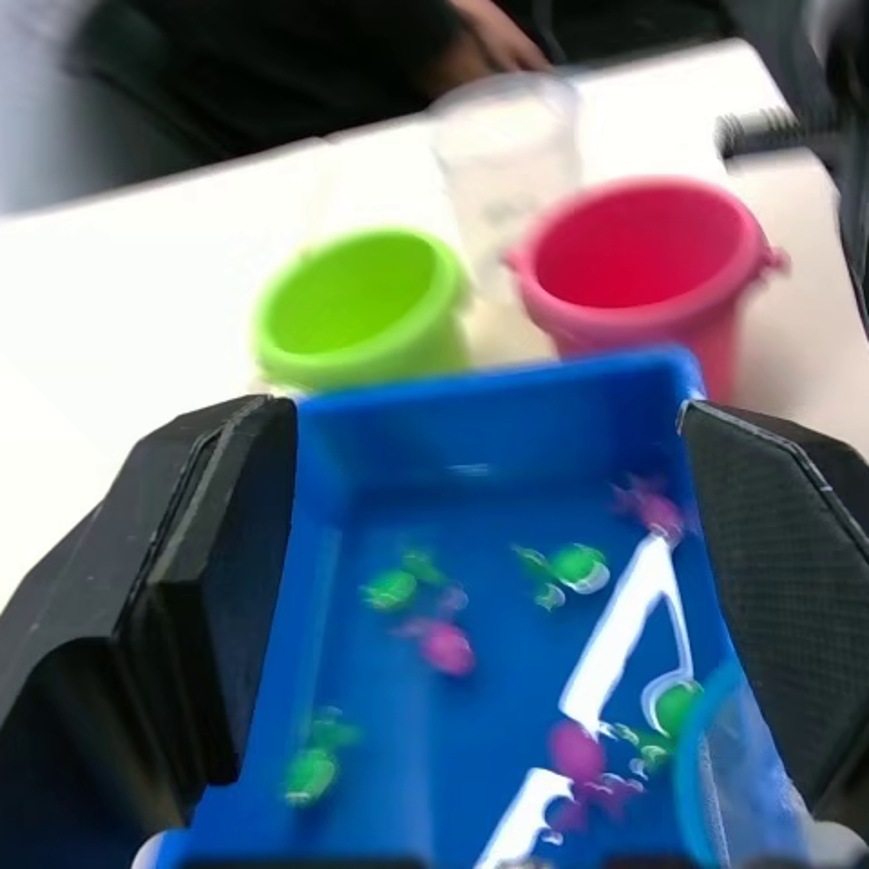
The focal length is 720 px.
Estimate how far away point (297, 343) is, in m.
0.341
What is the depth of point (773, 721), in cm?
7.6
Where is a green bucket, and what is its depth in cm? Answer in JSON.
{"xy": [355, 285], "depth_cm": 35.7}
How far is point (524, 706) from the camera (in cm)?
24.7
